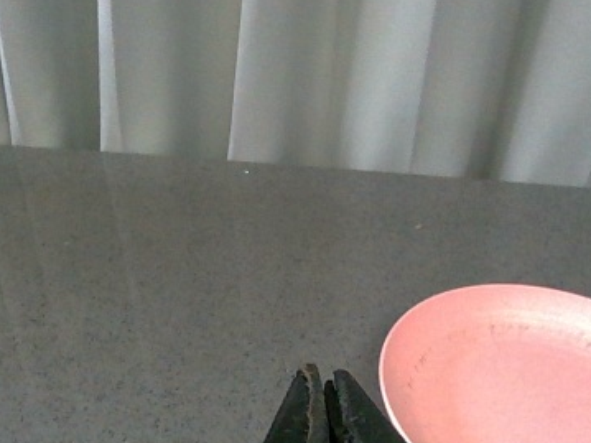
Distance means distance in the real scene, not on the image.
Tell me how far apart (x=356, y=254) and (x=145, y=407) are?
250mm

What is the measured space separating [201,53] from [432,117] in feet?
0.841

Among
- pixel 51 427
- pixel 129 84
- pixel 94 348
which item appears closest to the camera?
pixel 51 427

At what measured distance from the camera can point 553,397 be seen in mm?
433

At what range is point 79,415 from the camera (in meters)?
0.402

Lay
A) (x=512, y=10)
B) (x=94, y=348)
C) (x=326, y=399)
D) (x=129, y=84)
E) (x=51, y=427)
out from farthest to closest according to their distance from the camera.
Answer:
(x=129, y=84) > (x=512, y=10) > (x=94, y=348) > (x=51, y=427) > (x=326, y=399)

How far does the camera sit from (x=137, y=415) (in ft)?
1.328

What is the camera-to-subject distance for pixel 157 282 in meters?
0.537

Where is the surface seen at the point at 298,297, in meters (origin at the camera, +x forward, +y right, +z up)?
(0.526, 0.002, -0.061)

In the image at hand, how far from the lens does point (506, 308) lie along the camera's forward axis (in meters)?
0.501

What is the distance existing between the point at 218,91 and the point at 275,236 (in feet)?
0.695

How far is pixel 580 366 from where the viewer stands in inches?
18.16

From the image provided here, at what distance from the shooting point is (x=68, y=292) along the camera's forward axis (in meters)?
0.520

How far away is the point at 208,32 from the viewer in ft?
2.302

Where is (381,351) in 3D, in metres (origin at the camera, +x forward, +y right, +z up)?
(0.428, 0.055, -0.085)

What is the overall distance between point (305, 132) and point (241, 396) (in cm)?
38.6

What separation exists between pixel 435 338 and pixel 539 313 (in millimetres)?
89

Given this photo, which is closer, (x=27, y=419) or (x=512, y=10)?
(x=27, y=419)

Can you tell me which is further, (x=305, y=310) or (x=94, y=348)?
(x=305, y=310)

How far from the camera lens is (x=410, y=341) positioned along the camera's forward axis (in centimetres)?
45.6

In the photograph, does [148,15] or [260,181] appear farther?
[260,181]

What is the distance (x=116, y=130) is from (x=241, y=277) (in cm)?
29.6

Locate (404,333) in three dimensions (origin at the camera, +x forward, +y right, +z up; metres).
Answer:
(0.455, 0.074, -0.077)
